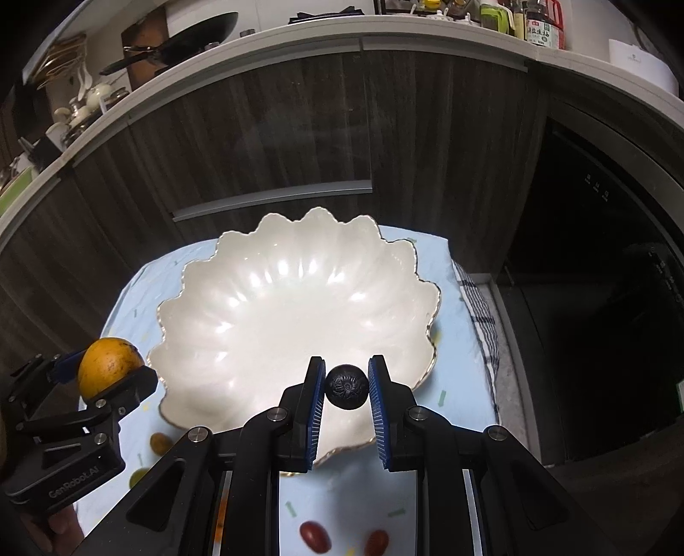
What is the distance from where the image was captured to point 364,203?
62.2 cm

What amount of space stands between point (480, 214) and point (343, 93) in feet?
1.52

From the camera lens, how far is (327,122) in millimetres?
462

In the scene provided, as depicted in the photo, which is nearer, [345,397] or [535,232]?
[345,397]

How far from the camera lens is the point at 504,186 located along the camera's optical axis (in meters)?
0.54

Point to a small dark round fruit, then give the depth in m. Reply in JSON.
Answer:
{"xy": [346, 386], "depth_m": 0.111}

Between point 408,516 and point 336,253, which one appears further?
point 336,253

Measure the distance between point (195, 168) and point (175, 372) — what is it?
0.54 metres

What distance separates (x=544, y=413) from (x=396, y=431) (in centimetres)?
66.8

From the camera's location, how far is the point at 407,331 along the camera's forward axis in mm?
229

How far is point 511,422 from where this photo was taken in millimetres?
581

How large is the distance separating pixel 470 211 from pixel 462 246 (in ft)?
0.43

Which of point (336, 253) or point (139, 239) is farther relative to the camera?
point (139, 239)

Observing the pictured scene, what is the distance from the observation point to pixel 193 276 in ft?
0.92

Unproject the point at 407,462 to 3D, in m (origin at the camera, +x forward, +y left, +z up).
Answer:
(0.062, -0.017, -0.047)

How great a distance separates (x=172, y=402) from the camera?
18.6 centimetres

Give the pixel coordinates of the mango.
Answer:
(109, 366)

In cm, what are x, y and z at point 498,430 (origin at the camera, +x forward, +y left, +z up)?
(6.1, -4.5, -4.0)

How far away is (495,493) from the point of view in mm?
42
